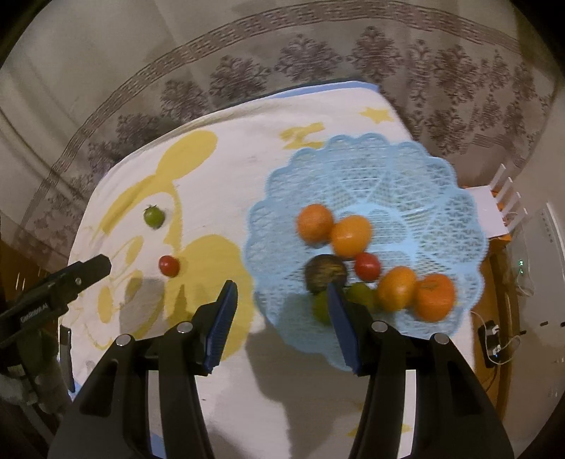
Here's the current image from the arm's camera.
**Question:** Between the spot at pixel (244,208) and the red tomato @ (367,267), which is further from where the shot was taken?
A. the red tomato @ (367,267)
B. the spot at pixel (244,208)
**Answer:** B

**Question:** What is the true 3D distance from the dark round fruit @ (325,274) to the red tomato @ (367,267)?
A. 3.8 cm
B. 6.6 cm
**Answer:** A

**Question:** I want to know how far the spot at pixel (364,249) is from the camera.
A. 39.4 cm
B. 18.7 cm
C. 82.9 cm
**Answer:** B

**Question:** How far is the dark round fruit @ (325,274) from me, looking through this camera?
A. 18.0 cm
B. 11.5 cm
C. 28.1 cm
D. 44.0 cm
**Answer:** A

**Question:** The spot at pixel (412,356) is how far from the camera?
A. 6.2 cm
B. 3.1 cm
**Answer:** A

